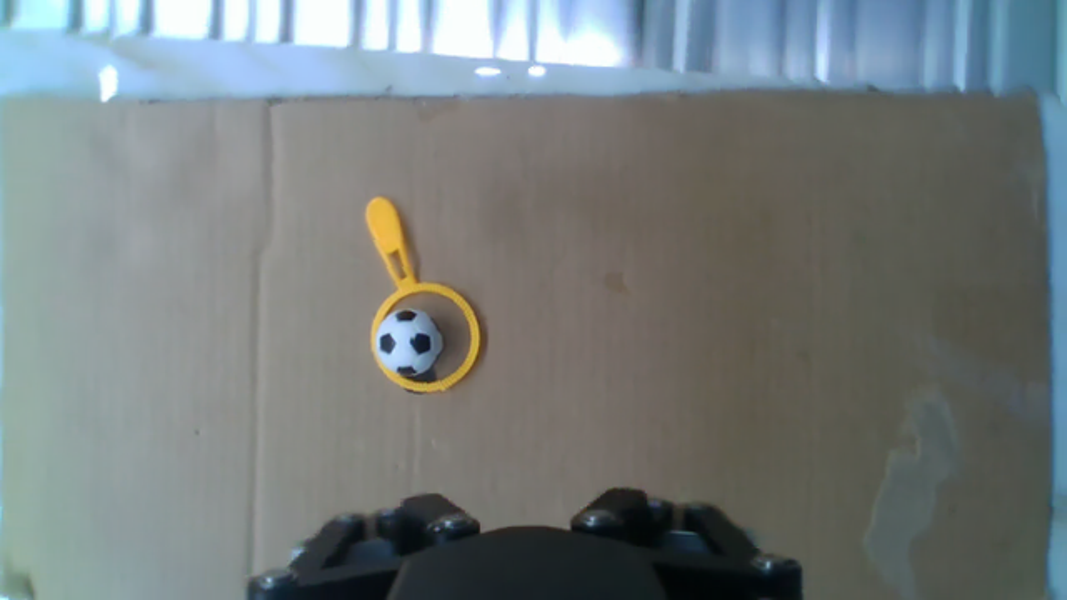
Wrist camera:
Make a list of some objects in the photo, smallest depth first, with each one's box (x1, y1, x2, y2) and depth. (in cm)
small soccer ball: [375, 308, 443, 377]; 38.3 cm
yellow plastic ring wand: [367, 197, 480, 393]; 41.4 cm

